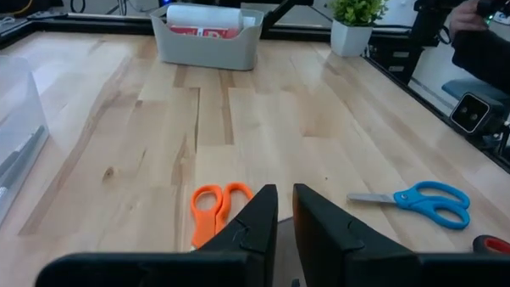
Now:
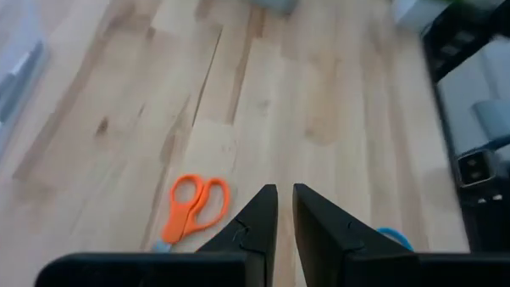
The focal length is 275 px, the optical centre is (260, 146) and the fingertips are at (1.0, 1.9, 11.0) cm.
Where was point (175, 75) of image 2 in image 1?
[168, 124]
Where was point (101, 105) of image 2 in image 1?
[104, 159]
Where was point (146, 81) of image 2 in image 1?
[142, 133]
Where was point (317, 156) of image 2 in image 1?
[323, 148]
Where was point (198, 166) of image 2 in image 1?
[211, 180]
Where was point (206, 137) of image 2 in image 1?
[211, 158]
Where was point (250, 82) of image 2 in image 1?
[237, 114]
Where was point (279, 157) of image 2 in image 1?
[288, 155]
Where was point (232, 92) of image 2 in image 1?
[224, 123]
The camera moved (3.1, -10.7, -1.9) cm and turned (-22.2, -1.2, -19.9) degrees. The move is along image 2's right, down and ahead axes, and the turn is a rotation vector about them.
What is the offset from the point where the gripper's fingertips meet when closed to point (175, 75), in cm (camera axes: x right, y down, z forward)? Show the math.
Match in image 1: (168, 124)
Lens distortion: small
With the camera's turn undone = (168, 124) rotated by (22.2, 1.2, 19.9) degrees = (197, -25)
Disparity in y = -25 - 75 = -100 px
Pixels from centre = -25 - 146 = -171 px
Depth = (focal length * move down - pixels from centre * move ahead) / disparity = (275 * (-10.7) - (-171) * (-1.9)) / (-100) = (-2942.5 - 324.9) / (-100) = -3267.4 / (-100) = 32.7 cm
Right of the camera = (x - centre x) * depth / focal length = (175 - 260) * 32.7 / 275 = -10.1 cm
Down from the camera = (y - centre y) * depth / focal length = (75 - 146) * 32.7 / 275 = -8.4 cm
From the fingertips = (right, down, depth) - fingertips = (-10.1, -8.4, 32.7) - (1.0, 1.9, 11.0) = (-11.1, -10.3, 21.7) cm
Between the fingers? no
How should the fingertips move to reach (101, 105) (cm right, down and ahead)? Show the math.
Match in image 1: (104, 159)
Lens distortion: small
With the camera's turn undone = (104, 159) rotated by (22.2, 1.2, 19.9) degrees = (121, -9)
Disparity in y = -9 - 105 = -114 px
Pixels from centre = -9 - 146 = -155 px
Depth = (focal length * move down - pixels from centre * move ahead) / disparity = (275 * (-10.7) - (-155) * (-1.9)) / (-114) = (-2942.5 - 294.5) / (-114) = -3237 / (-114) = 28.4 cm
Right of the camera ~ -16.7 cm
Down from the camera ~ -4.2 cm
From the fingertips = (right, down, depth) - fingertips = (-16.7, -4.2, 28.4) - (1.0, 1.9, 11.0) = (-17.7, -6.1, 17.4) cm
Between the fingers? no
